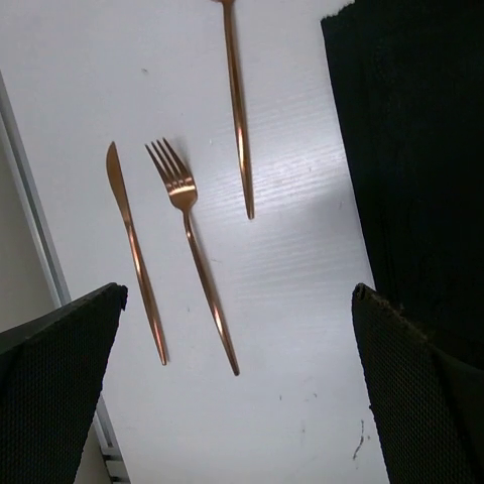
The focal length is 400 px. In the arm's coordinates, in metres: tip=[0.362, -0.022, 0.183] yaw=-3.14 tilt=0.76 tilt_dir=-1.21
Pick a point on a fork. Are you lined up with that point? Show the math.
Fork: at (176, 176)
Where the gripper would land if it went straight down: (314, 230)
Offset right in the picture ~ -0.116 m
Offset up in the picture ~ 0.040 m
Picture right, in the arm's axes = (cos(yaw), sin(yaw)) = (cos(-3.14), sin(-3.14)) = (-1.000, -0.002)
Picture up, in the arm's axes = (-sin(yaw), cos(yaw)) = (0.002, -1.000)
Move = offset right * picture right + offset up * picture up = -0.116 * (-1.000, -0.002) + 0.040 * (0.002, -1.000) = (0.116, -0.040) m
New position = tip + move = (0.362, -0.022) + (0.116, -0.040) = (0.478, -0.062) m
Distance to move = sqrt(0.116**2 + (-0.040)**2) = 0.123 m
Lined up (within 0.02 m)? 0.123 >= 0.02, so no
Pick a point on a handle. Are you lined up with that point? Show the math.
Handle: at (206, 281)
Where the gripper would land if it went straight down: (314, 230)
Offset right in the picture ~ -0.092 m
Offset up in the picture ~ -0.050 m
Picture right, in the arm's axes = (cos(yaw), sin(yaw)) = (cos(-3.14), sin(-3.14)) = (-1.000, -0.002)
Picture up, in the arm's axes = (-sin(yaw), cos(yaw)) = (0.002, -1.000)
Move = offset right * picture right + offset up * picture up = -0.092 * (-1.000, -0.002) + (-0.050) * (0.002, -1.000) = (0.092, 0.050) m
New position = tip + move = (0.362, -0.022) + (0.092, 0.050) = (0.454, 0.028) m
Distance to move = sqrt(0.092**2 + 0.050**2) = 0.105 m
Lined up (within 0.02 m)? 0.105 >= 0.02, so no
